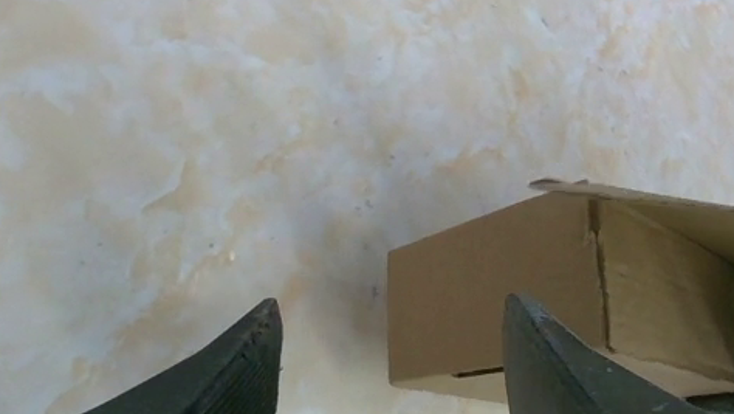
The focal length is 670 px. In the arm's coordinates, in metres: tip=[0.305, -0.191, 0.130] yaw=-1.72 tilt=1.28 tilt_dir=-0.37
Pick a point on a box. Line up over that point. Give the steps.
Box: pixel (683, 282)
Going straight down, the gripper lands at: (207, 366)
Gap right in the picture ≈ 0.109 m
Gap up in the picture ≈ 0.021 m
Picture right, in the arm's axes = (cos(yaw), sin(yaw)) = (cos(-1.72), sin(-1.72)) = (-0.149, -0.989)
Picture up, in the arm's axes = (-sin(yaw), cos(yaw)) = (0.989, -0.149)
Move = gap right * picture right + gap up * picture up = 0.109 * (-0.149, -0.989) + 0.021 * (0.989, -0.149) = (0.005, -0.111) m
Goal = tip + move = (0.305, -0.191) + (0.005, -0.111) = (0.310, -0.302) m
Length of the move = sqrt(0.005^2 + (-0.111)^2) = 0.111 m
Lined up before moving (within 0.02 m)? 0.111 >= 0.02, so no
